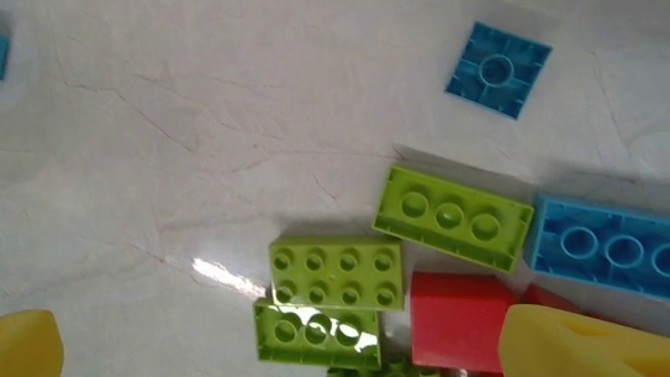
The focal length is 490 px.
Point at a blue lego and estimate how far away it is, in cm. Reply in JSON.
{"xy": [500, 64], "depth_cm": 19.9}
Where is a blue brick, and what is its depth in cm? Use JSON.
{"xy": [617, 247], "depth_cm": 19.5}
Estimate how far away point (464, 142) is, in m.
0.226
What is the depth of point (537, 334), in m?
0.081
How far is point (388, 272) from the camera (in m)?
0.219
